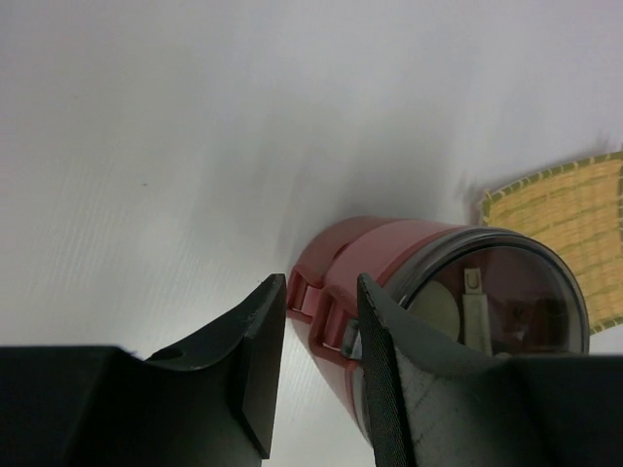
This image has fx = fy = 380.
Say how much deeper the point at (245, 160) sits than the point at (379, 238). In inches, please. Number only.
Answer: 3.6
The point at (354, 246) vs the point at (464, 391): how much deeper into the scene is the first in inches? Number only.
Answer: 8.1
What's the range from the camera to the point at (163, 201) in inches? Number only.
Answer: 12.1
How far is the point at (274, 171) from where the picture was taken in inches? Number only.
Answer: 13.1
